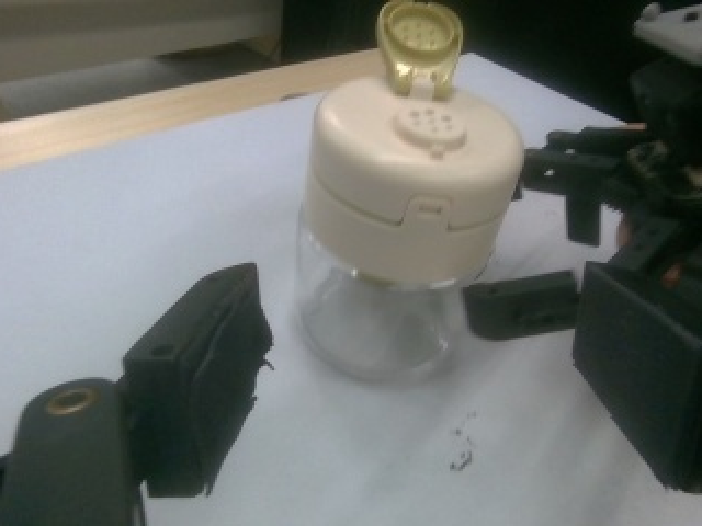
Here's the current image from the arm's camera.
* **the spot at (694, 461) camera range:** 6.7 cm.
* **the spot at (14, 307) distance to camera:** 23.0 cm.
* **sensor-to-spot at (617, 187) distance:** 19.5 cm.
